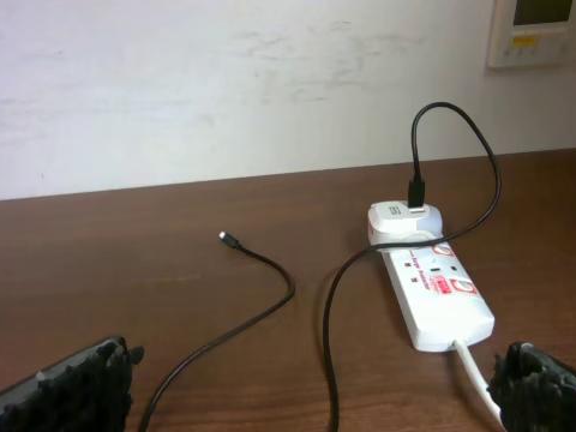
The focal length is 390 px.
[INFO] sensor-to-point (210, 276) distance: 16.1 inches
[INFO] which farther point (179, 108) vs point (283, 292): point (179, 108)
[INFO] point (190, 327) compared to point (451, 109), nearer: point (190, 327)
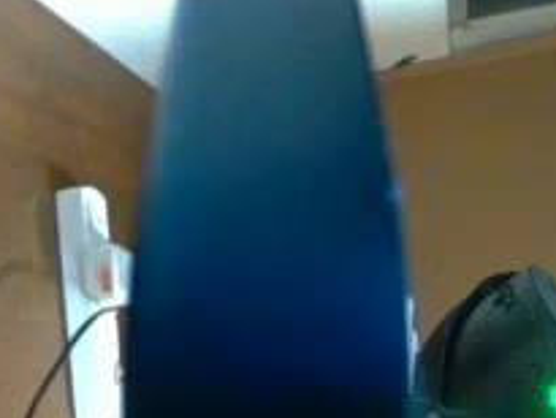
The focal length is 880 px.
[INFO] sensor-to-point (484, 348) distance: 12.0 inches
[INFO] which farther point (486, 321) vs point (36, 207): point (36, 207)
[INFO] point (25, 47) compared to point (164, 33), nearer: point (25, 47)
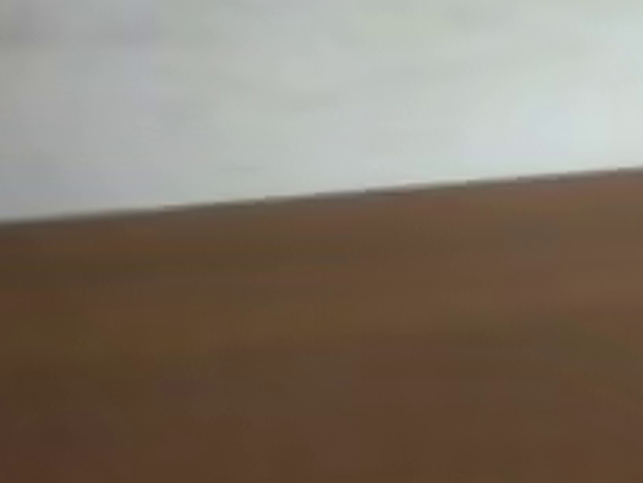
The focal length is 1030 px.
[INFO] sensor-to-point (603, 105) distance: 26.1 inches
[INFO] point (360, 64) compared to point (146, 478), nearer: point (146, 478)
